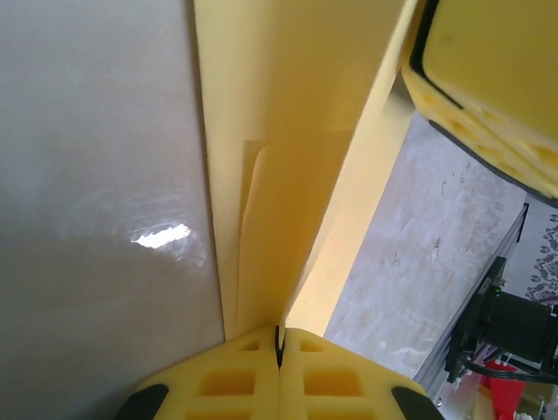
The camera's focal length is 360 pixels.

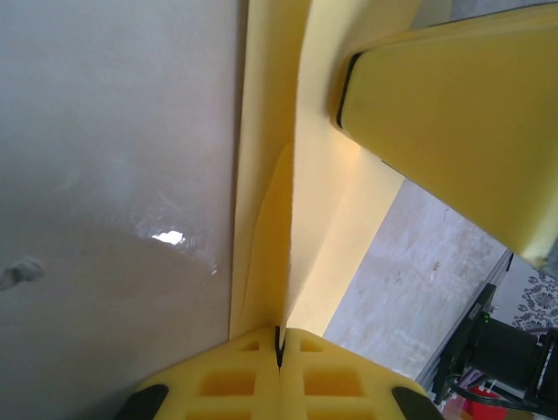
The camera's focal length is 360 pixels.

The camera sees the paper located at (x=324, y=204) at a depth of 0.09 metres.
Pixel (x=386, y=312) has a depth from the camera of 0.17 metres.
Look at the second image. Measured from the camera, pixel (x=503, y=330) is 0.39 metres away.
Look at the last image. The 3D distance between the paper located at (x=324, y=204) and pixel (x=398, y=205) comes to 0.06 metres.
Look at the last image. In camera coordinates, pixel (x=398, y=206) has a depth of 0.14 metres.
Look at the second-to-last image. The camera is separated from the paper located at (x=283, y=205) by 0.07 metres.
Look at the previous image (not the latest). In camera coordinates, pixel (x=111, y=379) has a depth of 0.06 metres.
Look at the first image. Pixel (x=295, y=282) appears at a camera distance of 0.08 metres.
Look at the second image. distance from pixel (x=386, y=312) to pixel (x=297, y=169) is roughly 0.12 metres
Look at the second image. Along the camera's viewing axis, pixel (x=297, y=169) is 0.08 metres out.
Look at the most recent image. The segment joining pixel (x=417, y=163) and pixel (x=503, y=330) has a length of 0.43 metres.
